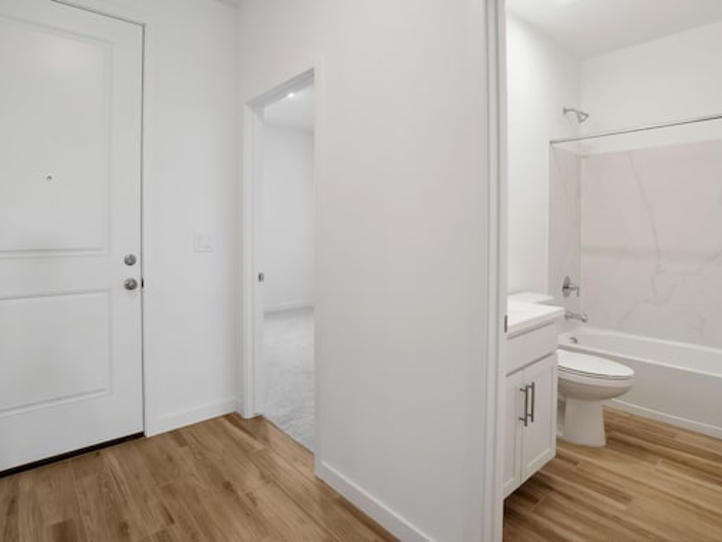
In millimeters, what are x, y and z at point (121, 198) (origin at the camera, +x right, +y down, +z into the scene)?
(-1350, -406, 2214)

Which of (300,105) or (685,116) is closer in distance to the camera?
(685,116)

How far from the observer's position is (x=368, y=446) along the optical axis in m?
1.75

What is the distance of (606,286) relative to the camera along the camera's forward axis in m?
3.36

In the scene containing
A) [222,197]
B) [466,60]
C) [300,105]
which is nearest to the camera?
[466,60]

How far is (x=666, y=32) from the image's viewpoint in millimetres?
2956

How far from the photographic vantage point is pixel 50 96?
1.98 m

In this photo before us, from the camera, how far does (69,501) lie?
176 centimetres

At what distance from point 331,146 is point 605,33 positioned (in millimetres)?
2435

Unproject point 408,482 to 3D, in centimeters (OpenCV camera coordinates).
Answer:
(18, 83, 158)

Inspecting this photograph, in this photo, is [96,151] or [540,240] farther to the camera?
[540,240]

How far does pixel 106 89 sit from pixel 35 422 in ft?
5.89

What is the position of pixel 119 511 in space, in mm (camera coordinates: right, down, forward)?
(-1045, 1037, 1703)

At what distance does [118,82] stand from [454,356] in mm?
2275

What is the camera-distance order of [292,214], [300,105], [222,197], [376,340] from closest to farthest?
1. [376,340]
2. [222,197]
3. [300,105]
4. [292,214]

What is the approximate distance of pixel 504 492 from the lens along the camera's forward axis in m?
1.69

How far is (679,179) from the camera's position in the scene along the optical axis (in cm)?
303

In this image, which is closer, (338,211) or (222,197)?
(338,211)

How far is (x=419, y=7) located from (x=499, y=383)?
1365 mm

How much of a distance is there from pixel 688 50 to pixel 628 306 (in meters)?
1.88

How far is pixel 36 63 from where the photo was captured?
195 centimetres

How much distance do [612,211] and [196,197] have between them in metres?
3.18

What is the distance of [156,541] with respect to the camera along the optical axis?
60.7 inches
